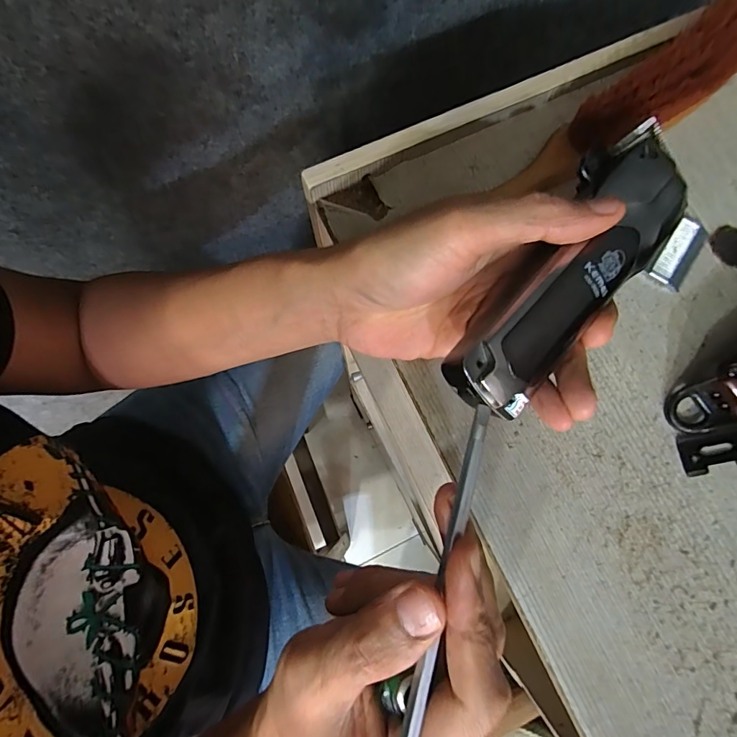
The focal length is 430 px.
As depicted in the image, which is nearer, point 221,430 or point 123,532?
point 123,532

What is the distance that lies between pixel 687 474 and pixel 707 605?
2.56 inches

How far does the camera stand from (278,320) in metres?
0.244

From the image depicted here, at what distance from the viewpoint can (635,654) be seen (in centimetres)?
21.5

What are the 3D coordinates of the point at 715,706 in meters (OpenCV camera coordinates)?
(0.170, 0.166, 0.209)

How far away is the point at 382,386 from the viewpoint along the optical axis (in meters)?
0.521

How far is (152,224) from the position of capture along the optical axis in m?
0.566

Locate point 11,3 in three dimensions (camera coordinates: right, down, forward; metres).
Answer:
(-0.253, -0.259, 0.314)

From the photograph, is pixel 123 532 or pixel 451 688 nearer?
pixel 451 688

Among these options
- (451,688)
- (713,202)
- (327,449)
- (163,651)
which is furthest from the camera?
(327,449)

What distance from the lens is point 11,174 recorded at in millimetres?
423

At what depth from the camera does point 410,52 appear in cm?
51.4

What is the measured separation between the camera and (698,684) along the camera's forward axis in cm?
21.2

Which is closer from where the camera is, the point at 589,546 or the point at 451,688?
the point at 451,688

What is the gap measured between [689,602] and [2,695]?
0.342 m

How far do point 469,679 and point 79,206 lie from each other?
0.574 metres

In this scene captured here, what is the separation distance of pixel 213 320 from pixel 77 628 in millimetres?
208

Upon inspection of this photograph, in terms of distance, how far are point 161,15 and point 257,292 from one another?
0.971 feet

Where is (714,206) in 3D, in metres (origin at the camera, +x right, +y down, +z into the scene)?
(0.214, -0.100, 0.267)

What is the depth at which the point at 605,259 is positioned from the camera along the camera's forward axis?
183mm

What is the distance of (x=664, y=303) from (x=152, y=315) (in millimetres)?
323

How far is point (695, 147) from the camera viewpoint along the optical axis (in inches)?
10.77

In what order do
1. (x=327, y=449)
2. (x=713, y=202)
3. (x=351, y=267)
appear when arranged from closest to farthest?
(x=351, y=267)
(x=713, y=202)
(x=327, y=449)
